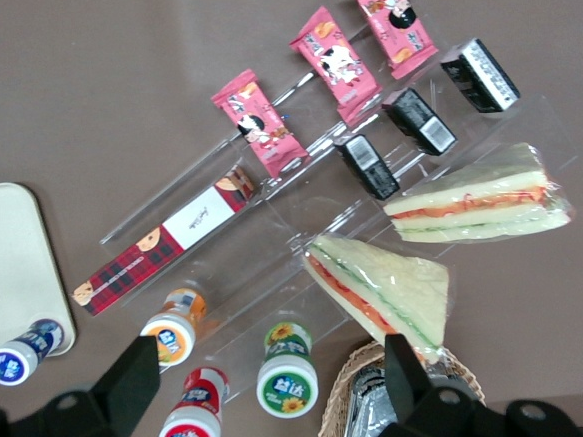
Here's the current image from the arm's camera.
left-right and up-down from the tool axis to the wicker basket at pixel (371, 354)	right: 0.109m, down: 0.205m
left-right and up-down from the tool axis to the sandwich at pixel (500, 195)	right: 0.167m, up: 0.042m
